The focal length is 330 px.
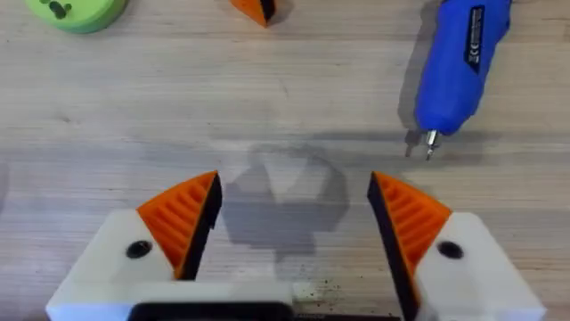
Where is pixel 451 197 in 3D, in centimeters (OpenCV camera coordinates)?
(14.6, 3.7, 29.3)

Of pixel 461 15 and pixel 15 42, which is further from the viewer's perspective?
pixel 15 42

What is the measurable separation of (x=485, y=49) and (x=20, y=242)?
0.436 metres

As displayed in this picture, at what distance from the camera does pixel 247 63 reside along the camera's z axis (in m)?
0.295

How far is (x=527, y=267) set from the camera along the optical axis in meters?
0.292

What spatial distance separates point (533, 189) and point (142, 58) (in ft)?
1.217

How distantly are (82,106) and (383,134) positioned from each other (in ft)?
0.906

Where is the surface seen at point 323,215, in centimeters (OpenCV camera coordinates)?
(3.2, 5.4, 29.6)

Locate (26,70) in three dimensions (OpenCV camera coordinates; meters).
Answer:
(-0.242, -0.078, 0.300)

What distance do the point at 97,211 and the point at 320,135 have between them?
217mm

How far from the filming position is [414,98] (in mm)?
291

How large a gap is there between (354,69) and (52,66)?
0.906 feet

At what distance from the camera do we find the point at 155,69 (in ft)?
0.973

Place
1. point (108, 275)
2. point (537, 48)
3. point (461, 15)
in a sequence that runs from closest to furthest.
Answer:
point (108, 275) < point (461, 15) < point (537, 48)

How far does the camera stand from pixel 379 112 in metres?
0.293

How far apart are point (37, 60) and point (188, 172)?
0.568 feet

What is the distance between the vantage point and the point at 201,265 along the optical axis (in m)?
0.300

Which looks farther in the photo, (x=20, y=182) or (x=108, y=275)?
(x=20, y=182)

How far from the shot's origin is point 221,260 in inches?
11.79

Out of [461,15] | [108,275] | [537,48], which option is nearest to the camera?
[108,275]

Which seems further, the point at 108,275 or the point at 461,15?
the point at 461,15

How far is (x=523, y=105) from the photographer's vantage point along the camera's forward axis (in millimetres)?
289

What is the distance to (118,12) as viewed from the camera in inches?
11.58
